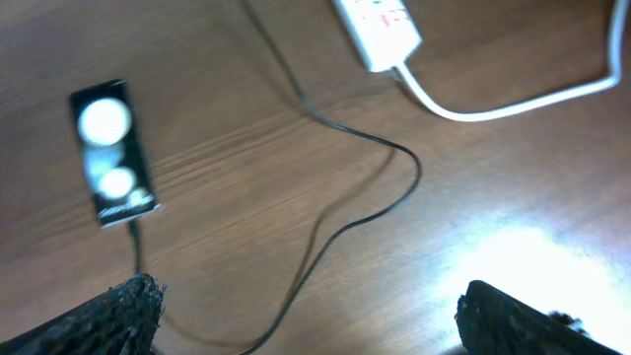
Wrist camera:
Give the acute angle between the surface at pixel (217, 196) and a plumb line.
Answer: 90 deg
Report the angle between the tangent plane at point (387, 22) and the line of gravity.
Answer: 88 deg
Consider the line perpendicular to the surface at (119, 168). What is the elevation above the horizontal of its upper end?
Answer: 89 deg
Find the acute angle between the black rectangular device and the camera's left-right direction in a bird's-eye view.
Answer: 71 deg
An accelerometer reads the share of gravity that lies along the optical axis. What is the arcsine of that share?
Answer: 83 deg
